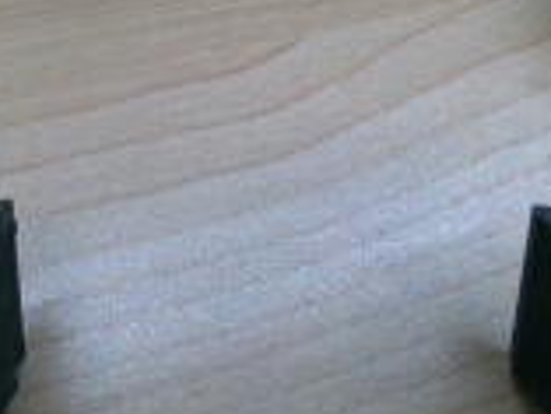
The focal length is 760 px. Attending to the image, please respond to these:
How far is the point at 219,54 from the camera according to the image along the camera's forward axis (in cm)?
13.4

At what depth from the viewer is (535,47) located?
14.1 centimetres

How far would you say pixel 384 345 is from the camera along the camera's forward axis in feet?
0.36

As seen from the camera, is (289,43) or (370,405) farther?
(289,43)

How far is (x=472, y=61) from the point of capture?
0.14 m

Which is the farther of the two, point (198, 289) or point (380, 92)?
point (380, 92)

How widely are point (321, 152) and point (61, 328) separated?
0.05 m

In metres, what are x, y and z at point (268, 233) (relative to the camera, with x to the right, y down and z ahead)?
(-0.001, 0.004, 0.117)

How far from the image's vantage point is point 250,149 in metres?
0.12

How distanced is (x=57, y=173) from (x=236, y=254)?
0.104ft

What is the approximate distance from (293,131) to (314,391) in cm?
4.3

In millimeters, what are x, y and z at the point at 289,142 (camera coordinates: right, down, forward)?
(2, -11, 126)

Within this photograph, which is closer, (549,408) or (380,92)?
(549,408)

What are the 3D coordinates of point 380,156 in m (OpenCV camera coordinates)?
(0.017, -0.008, 0.126)

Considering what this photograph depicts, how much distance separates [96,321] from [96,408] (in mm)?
13

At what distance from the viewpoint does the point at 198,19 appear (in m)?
0.14

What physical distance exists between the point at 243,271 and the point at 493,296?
0.04 metres

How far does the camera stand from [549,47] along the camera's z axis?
141 millimetres

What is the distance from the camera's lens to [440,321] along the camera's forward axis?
11.3 centimetres

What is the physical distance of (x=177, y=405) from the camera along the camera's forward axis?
103mm

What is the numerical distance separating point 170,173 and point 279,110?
0.02 metres
